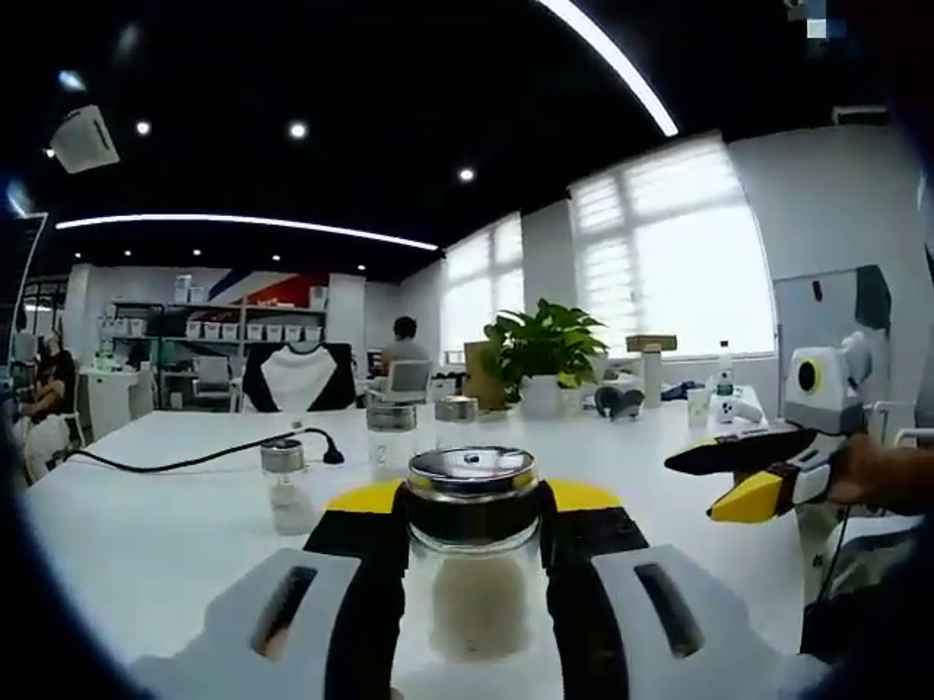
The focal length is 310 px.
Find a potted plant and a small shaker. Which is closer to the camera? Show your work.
Potted plant: at (546, 349), depth: about 87.2 cm
Small shaker: at (456, 411), depth: about 35.2 cm
Depths: 35.2 < 87.2
Closer: small shaker
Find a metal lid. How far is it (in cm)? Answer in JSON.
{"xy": [461, 474], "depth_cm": 8.9}
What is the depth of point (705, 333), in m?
1.718
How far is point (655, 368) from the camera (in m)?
0.929
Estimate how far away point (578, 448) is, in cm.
54.6
